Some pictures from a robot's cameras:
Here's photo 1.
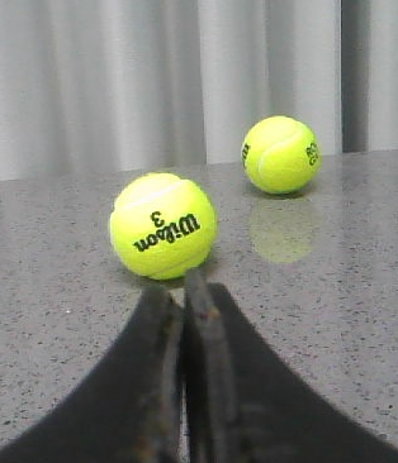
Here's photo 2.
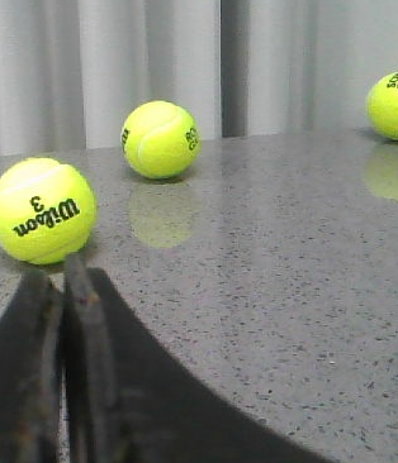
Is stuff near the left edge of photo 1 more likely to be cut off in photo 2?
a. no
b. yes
b.
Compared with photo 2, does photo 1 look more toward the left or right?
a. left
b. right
a.
